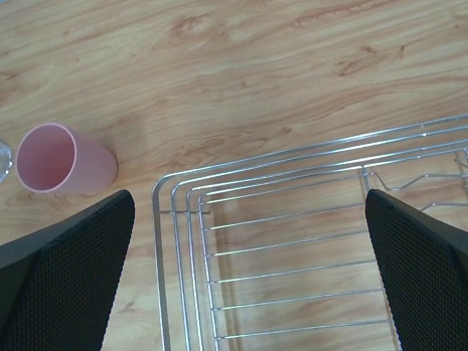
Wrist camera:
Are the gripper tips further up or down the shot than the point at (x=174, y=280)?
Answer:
up
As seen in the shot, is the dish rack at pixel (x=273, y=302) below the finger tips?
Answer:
yes
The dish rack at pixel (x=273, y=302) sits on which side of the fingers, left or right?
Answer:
right
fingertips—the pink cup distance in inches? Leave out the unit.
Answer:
16
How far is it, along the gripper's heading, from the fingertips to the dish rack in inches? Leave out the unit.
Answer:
3
